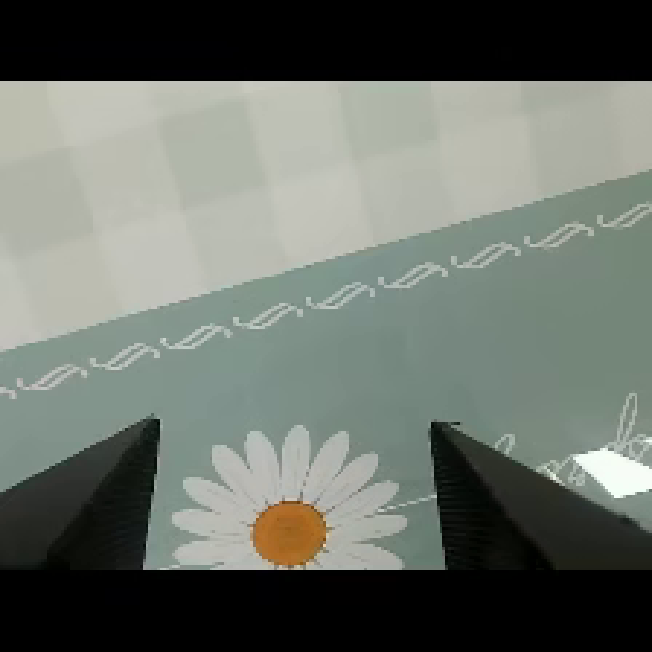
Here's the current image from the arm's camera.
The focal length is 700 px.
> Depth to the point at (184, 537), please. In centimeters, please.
About 35.1 cm from the camera.
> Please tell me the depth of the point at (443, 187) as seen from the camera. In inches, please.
The camera is 12.4 in from the point at (443, 187).
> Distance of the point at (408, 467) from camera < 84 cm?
yep
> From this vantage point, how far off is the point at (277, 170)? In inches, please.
Looks like 12.1 in.
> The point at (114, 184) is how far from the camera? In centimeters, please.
The camera is 30.3 cm from the point at (114, 184).
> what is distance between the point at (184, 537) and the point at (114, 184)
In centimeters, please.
Roughly 17.5 cm in a straight line.
